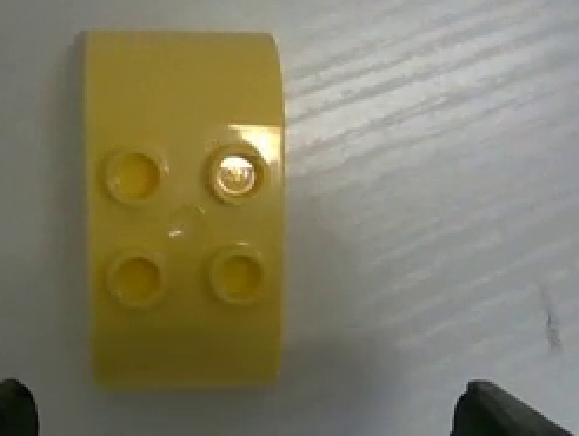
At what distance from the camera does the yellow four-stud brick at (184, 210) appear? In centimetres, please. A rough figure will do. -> Looks like 15 centimetres.
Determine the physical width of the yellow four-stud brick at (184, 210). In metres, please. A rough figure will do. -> Close to 0.03 metres.
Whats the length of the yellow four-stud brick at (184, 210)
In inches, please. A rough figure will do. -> Maybe 2 inches.
